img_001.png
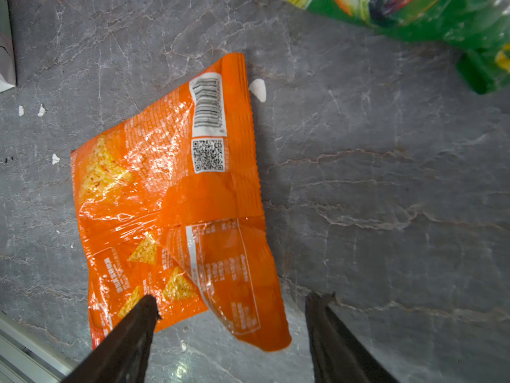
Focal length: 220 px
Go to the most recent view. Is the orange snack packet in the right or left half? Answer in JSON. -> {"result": "left"}
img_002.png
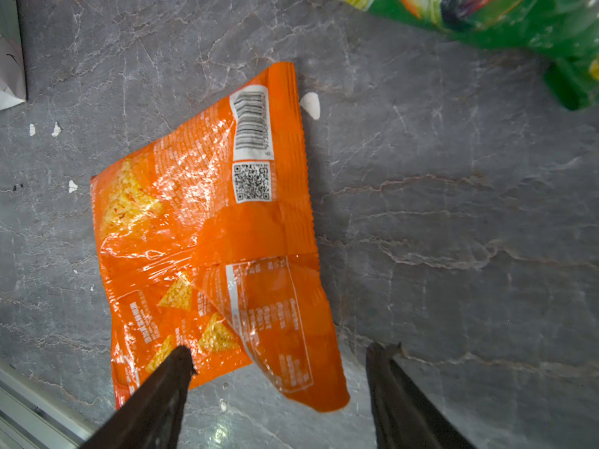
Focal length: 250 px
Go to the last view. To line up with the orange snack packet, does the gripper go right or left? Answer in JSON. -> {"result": "left"}
